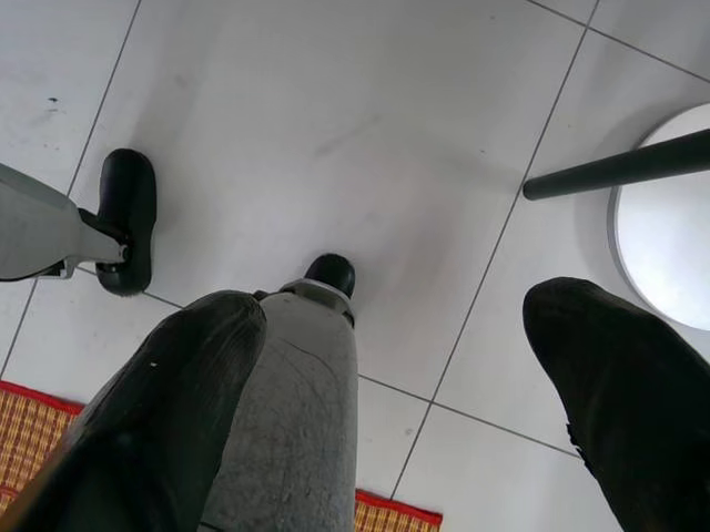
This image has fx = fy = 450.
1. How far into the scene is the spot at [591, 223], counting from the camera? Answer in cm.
59.3 centimeters
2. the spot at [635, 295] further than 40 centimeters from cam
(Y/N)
Y
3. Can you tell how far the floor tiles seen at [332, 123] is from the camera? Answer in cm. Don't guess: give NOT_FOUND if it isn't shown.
57.4 centimeters
